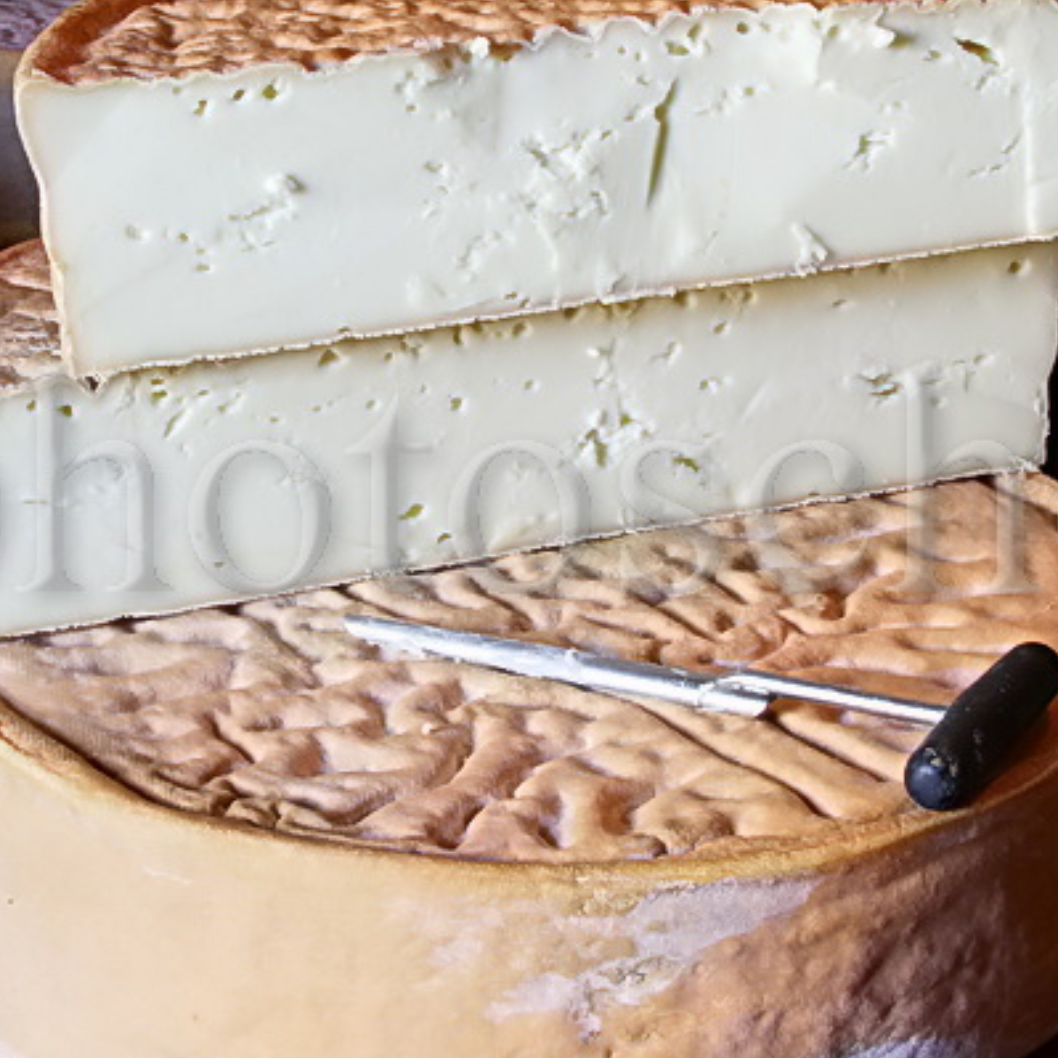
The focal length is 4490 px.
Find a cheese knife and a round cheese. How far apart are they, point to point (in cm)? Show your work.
Cheese knife: pixel (754, 693), depth ~ 117.2 cm
Round cheese: pixel (558, 852), depth ~ 110.9 cm
Gap in the image plane ~ 6.4 cm
Depth gap = 117.2 - 110.9 = 6.3 cm
Distance = sqrt(gap in the image plane**2 + depth gap**2) = sqrt(6.4**2 + 6.3**2) = 9.0 cm
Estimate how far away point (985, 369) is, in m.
1.308
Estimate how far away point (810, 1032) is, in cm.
112.5
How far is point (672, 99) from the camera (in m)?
1.233
